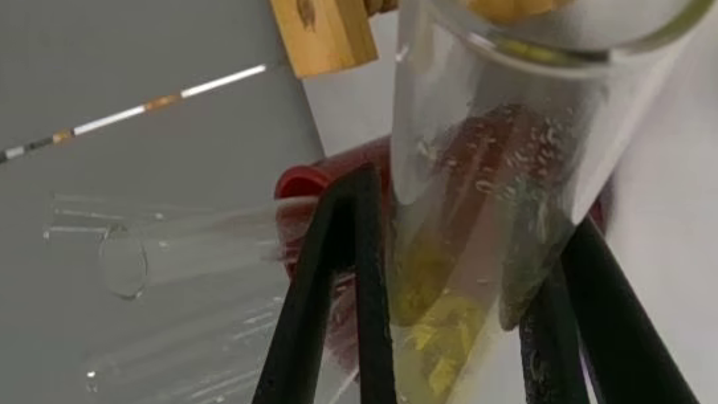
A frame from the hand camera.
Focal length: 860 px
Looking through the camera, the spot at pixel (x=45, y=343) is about 16.1 in away.
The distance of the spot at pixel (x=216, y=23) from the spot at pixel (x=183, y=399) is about 7.7 in.
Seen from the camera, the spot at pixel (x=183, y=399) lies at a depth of 17.5 in.
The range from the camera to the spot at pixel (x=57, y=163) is 16.0 in.
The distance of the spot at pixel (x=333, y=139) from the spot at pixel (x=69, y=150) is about 5.2 in.
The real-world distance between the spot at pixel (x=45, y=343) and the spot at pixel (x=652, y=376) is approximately 14.6 in.
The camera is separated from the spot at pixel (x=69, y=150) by 16.1 in.
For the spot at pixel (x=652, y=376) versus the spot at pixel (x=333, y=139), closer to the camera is the spot at pixel (x=652, y=376).
